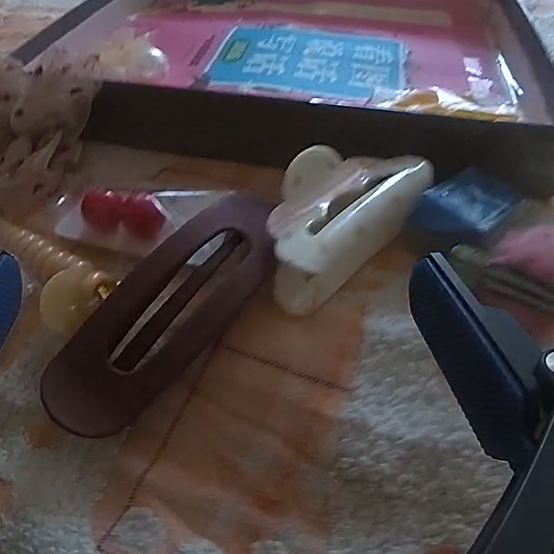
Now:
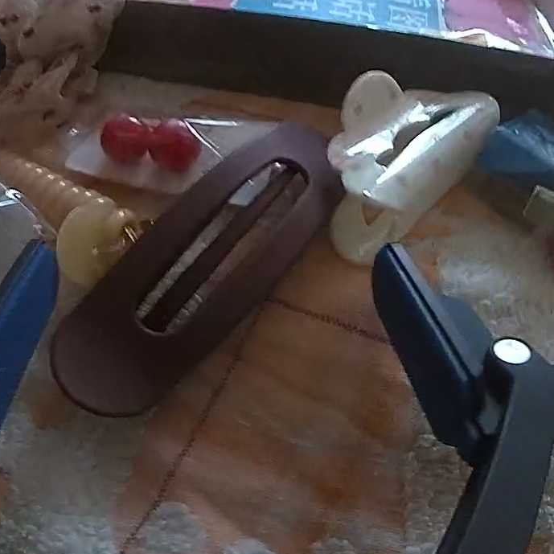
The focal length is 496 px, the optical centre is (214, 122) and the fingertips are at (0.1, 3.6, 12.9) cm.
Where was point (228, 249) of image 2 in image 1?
[186, 301]
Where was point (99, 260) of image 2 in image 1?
[76, 314]
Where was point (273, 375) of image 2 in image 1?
[222, 406]
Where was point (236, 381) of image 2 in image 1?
[192, 411]
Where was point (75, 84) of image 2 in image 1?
[62, 157]
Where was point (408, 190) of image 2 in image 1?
[330, 258]
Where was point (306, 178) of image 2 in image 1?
[249, 244]
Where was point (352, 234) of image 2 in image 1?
[289, 290]
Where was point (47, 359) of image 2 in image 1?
[37, 393]
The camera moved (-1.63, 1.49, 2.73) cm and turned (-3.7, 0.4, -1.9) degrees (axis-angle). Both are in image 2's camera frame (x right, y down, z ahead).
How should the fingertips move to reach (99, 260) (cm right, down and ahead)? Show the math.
Same point in image 1: (76, 314)
Lens distortion: too large to triangulate
Depth ≈ 12.4 cm
Right of the camera ≈ -3.0 cm
Down from the camera ≈ 3.6 cm
Offset = (right, down, depth) - fingertips = (-3.0, 3.6, 12.4) - (0.1, 3.6, 12.9) = (-3.1, 0.0, -0.5) cm
Between the fingers? maybe
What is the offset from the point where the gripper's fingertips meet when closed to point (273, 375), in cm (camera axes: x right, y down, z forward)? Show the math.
Same point in image 1: (222, 406)
Lens distortion: too large to triangulate
Depth ≈ 11.1 cm
Right of the camera ≈ 1.5 cm
Down from the camera ≈ 6.3 cm
Offset = (right, down, depth) - fingertips = (1.5, 6.3, 11.1) - (0.1, 3.6, 12.9) = (1.4, 2.7, -1.8) cm
Between the fingers? no
